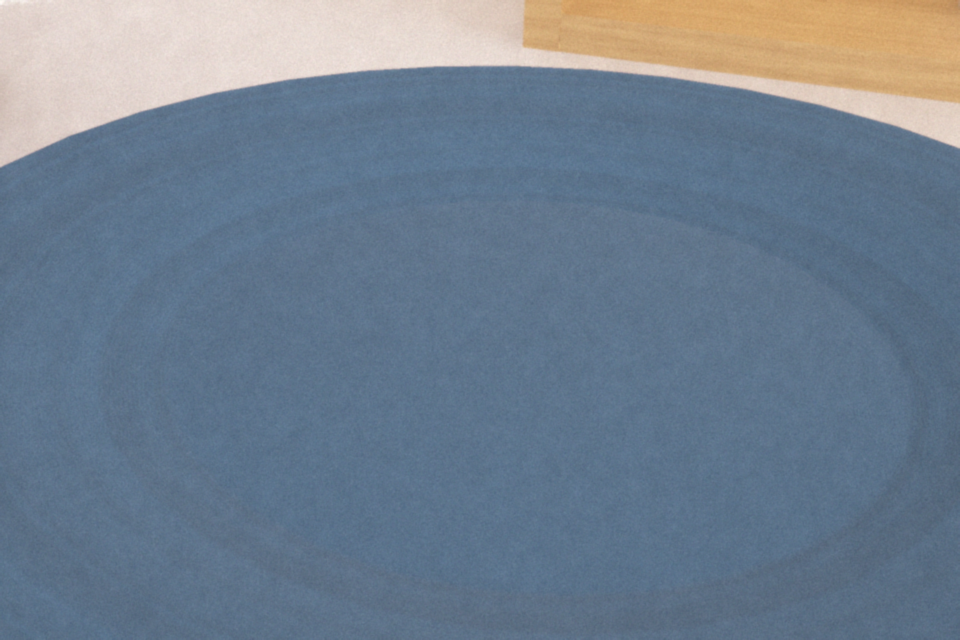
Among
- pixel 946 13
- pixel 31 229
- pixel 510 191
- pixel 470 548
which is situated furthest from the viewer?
pixel 946 13

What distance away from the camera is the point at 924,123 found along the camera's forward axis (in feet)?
1.155

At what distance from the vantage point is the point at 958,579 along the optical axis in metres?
0.157

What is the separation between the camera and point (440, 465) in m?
0.189

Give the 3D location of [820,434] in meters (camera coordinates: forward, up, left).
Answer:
(0.199, -0.020, -0.059)

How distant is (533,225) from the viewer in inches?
10.65

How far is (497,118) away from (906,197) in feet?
0.341

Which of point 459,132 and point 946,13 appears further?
point 946,13

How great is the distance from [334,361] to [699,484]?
0.072 meters

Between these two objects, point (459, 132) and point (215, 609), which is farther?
point (459, 132)

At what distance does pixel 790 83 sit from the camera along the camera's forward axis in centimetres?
38.3

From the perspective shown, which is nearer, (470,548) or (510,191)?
(470,548)

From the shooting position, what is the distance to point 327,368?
8.40 inches

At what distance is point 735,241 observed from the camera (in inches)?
10.47

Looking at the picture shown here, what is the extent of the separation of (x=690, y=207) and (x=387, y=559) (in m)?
0.141

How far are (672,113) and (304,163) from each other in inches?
3.80

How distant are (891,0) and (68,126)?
295 millimetres

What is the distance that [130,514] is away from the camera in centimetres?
16.7

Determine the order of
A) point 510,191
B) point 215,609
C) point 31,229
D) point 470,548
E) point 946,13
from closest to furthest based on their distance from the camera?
point 215,609
point 470,548
point 31,229
point 510,191
point 946,13

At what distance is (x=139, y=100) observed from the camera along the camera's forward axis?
0.352m

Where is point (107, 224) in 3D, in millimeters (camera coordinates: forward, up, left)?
(244, 20, 79)

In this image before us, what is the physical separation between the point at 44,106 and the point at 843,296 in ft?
0.779

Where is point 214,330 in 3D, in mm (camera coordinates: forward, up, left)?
(224, -2, 52)
